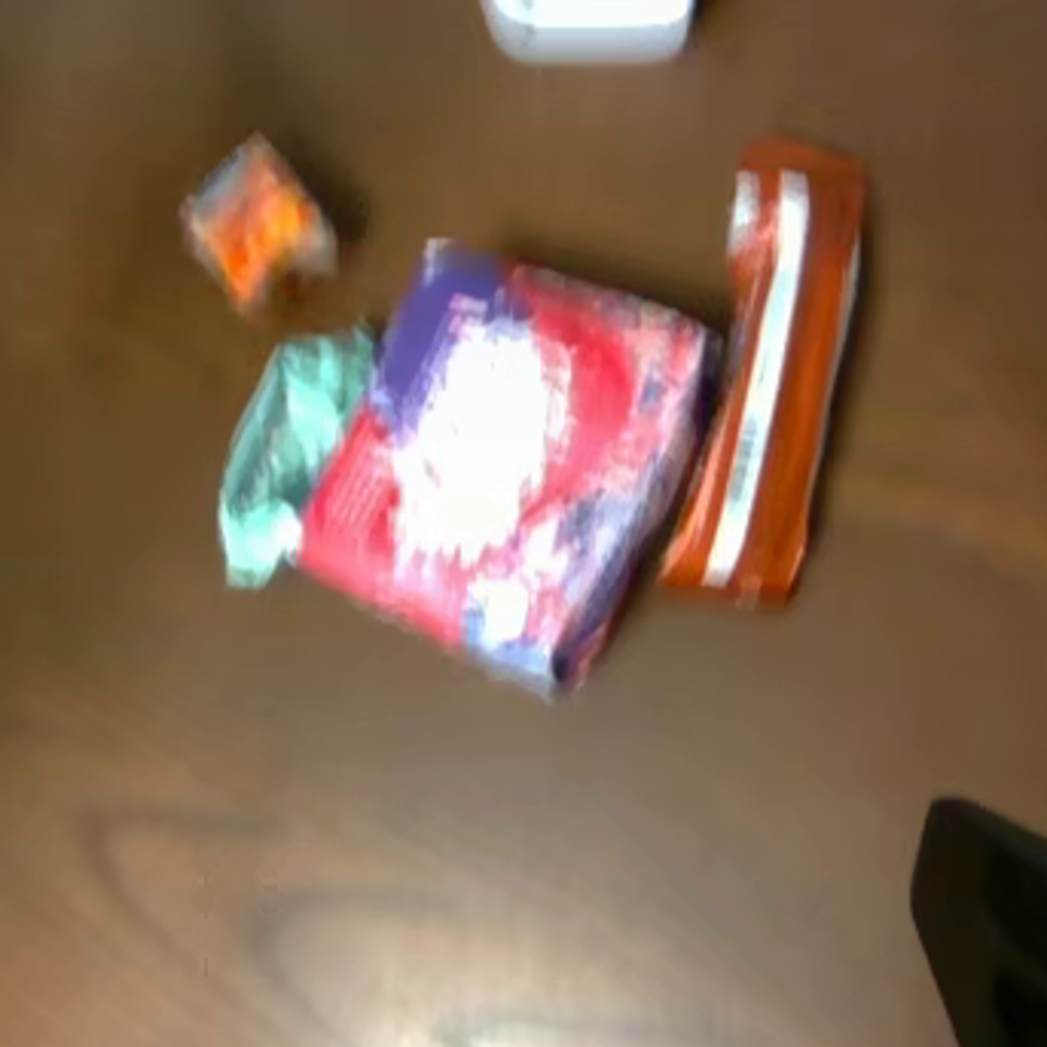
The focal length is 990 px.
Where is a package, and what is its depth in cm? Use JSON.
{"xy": [737, 547], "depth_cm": 33.8}
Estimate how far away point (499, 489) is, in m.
0.35
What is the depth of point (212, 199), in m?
0.46
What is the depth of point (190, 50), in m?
0.53
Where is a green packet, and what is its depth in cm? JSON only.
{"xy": [315, 380], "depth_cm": 39.6}
